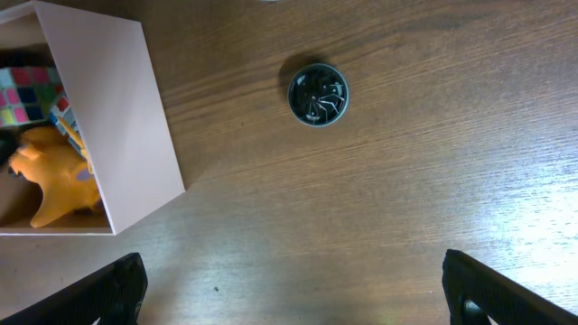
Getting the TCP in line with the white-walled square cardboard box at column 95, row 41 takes 0.163 metres to the left and 0.062 metres up.
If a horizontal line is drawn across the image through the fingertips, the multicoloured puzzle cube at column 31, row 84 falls above it.
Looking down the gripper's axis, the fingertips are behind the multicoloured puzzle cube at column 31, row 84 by 0.241 metres.
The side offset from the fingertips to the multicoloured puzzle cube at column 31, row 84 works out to 0.273 metres to the left.
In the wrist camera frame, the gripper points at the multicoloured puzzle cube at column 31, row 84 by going up.
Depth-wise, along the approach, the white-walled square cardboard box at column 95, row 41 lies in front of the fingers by 0.193 metres.
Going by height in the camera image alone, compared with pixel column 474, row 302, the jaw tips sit higher.
